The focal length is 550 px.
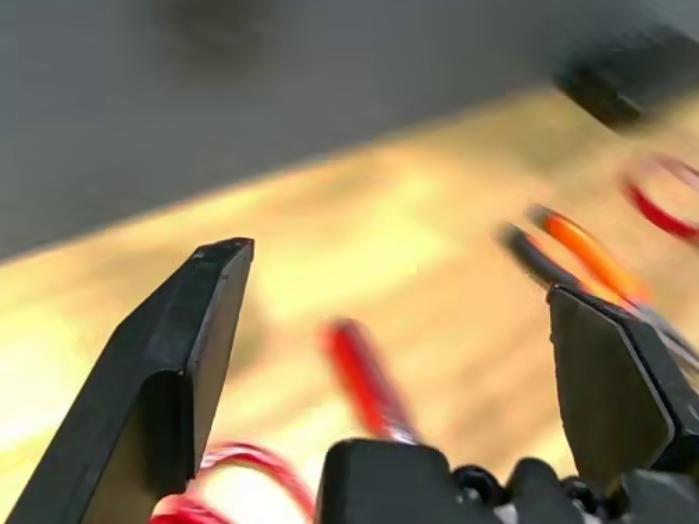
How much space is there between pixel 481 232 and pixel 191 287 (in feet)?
0.945

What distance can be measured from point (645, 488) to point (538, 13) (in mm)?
460

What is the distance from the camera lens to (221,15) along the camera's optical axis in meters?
0.268

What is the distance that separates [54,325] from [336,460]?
285 millimetres

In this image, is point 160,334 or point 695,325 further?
point 695,325

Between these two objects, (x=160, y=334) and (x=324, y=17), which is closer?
(x=160, y=334)

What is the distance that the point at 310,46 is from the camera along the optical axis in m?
0.315

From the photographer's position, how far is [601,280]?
33.9cm

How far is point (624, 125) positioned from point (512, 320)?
244mm

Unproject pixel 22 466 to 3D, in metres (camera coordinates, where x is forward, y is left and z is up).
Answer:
(0.251, 0.146, -0.092)

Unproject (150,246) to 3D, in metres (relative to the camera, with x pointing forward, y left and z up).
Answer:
(0.338, 0.121, 0.009)

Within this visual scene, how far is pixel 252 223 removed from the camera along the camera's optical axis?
35.8 cm

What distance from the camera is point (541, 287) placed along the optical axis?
0.334 meters

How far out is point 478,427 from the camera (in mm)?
272

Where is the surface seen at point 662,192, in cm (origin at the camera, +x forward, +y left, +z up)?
(39.8, -23.2, 5.2)

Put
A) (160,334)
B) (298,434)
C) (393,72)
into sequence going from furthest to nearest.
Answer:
(393,72) > (298,434) > (160,334)

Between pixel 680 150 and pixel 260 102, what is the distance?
341mm

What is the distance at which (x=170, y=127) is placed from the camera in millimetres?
290

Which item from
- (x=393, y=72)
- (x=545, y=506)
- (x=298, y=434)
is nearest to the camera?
(x=545, y=506)

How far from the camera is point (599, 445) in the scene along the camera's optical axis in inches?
3.81

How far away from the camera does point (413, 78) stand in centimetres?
39.4

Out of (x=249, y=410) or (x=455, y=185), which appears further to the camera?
(x=455, y=185)

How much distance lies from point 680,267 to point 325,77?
0.259 meters
